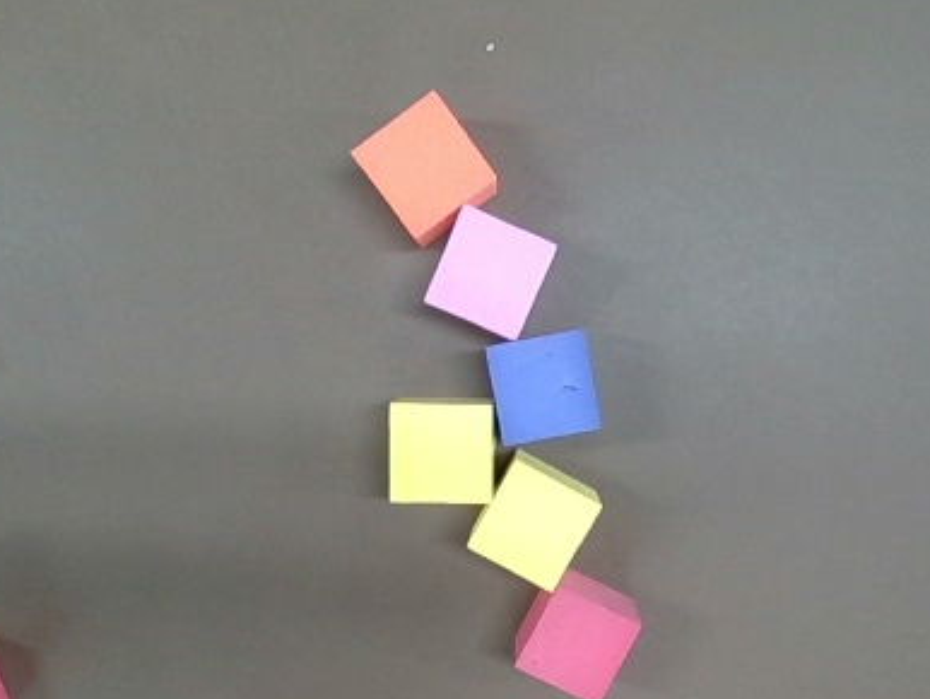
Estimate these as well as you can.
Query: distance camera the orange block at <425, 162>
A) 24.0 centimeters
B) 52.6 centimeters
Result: B
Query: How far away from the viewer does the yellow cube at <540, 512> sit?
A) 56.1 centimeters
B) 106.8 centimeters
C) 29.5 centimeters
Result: A
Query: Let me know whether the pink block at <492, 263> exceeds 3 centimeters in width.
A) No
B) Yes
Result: B
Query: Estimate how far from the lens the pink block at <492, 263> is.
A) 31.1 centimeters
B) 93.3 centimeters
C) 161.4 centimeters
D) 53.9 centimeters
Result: D
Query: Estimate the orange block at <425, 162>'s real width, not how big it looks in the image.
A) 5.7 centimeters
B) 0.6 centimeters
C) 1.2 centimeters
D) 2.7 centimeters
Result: A
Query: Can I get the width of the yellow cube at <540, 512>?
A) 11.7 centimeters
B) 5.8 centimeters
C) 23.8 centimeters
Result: B
